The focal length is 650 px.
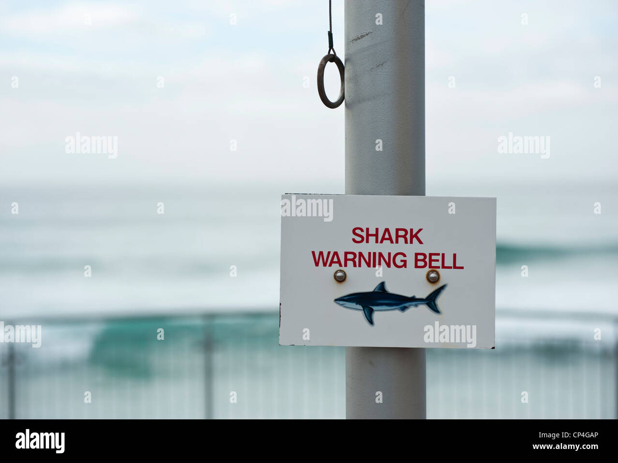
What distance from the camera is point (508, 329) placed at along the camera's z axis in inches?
292

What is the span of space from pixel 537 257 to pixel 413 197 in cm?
1911

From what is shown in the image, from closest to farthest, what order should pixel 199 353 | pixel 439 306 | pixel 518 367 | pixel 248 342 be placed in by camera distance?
pixel 439 306, pixel 199 353, pixel 518 367, pixel 248 342

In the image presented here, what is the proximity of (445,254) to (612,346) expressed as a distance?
12.6ft

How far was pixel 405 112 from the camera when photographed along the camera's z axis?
1.74 metres

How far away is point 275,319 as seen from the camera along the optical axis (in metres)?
13.6

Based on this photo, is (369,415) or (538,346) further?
(538,346)

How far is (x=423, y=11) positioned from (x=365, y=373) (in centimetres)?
101

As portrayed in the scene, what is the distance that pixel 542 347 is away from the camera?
21.0 ft

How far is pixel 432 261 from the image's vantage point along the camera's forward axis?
1747 millimetres

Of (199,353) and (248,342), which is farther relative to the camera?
(248,342)

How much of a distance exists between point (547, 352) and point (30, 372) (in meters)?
4.63

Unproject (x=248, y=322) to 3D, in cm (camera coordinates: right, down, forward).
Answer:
(-142, 212, 1518)

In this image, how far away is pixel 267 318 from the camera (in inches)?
563

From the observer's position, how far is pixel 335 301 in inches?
68.6

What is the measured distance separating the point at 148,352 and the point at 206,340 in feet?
32.1

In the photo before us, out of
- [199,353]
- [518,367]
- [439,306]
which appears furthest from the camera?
[518,367]

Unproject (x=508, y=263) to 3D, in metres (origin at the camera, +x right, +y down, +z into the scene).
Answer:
(6.00, 0.98, 19.58)

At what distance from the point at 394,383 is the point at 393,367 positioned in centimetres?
4

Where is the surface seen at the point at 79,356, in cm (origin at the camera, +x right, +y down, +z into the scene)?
(-322, 175, 910)

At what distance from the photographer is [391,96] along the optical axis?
1734 millimetres

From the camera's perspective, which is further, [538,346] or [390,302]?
[538,346]

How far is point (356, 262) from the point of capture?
175 centimetres
